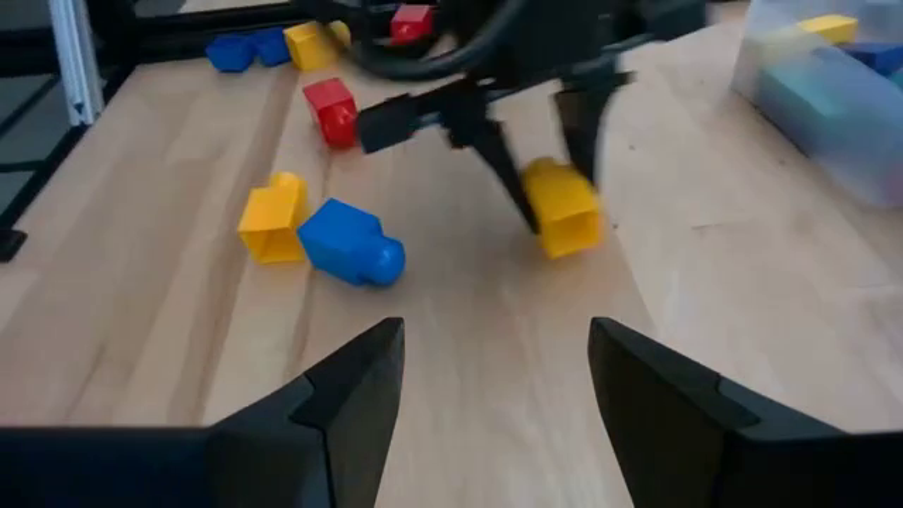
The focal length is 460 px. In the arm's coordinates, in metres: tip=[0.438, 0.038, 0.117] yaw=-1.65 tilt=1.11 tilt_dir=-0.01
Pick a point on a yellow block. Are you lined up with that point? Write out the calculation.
Yellow block: pixel (559, 189)
Spot straight below the gripper: (513, 487)
Gap right in the picture ~ 0.037 m
Gap up in the picture ~ 0.138 m
Picture right, in the arm's axes = (cos(yaw), sin(yaw)) = (cos(-1.65), sin(-1.65)) = (-0.079, -0.997)
Picture up, in the arm's axes = (-sin(yaw), cos(yaw)) = (0.997, -0.079)
Move = gap right * picture right + gap up * picture up = 0.037 * (-0.079, -0.997) + 0.138 * (0.997, -0.079) = (0.135, -0.048) m
Goal = tip + move = (0.438, 0.038) + (0.135, -0.048) = (0.573, -0.010) m
Length of the move = sqrt(0.135**2 + (-0.048)**2) = 0.143 m
Lined up (within 0.02 m)? 0.143 >= 0.02, so no
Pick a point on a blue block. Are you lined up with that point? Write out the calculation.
Blue block: pixel (349, 247)
Spot straight below the gripper: (513, 487)
Gap right in the picture ~ -0.080 m
Gap up in the picture ~ 0.116 m
Picture right, in the arm's axes = (cos(yaw), sin(yaw)) = (cos(-1.65), sin(-1.65)) = (-0.079, -0.997)
Picture up, in the arm's axes = (-sin(yaw), cos(yaw)) = (0.997, -0.079)
Move = gap right * picture right + gap up * picture up = -0.080 * (-0.079, -0.997) + 0.116 * (0.997, -0.079) = (0.122, 0.071) m
Goal = tip + move = (0.438, 0.038) + (0.122, 0.071) = (0.560, 0.109) m
Length of the move = sqrt(0.122**2 + 0.071**2) = 0.141 m
Lined up (within 0.02 m)? 0.141 >= 0.02, so no
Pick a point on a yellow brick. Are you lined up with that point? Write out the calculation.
Yellow brick: pixel (312, 50)
Spot straight below the gripper: (513, 487)
Gap right in the picture ~ -0.161 m
Gap up in the picture ~ 0.383 m
Picture right, in the arm's axes = (cos(yaw), sin(yaw)) = (cos(-1.65), sin(-1.65)) = (-0.079, -0.997)
Picture up, in the arm's axes = (-sin(yaw), cos(yaw)) = (0.997, -0.079)
Move = gap right * picture right + gap up * picture up = -0.161 * (-0.079, -0.997) + 0.383 * (0.997, -0.079) = (0.395, 0.130) m
Goal = tip + move = (0.438, 0.038) + (0.395, 0.130) = (0.833, 0.168) m
Length of the move = sqrt(0.395**2 + 0.130**2) = 0.416 m
Lined up (within 0.02 m)? 0.416 >= 0.02, so no
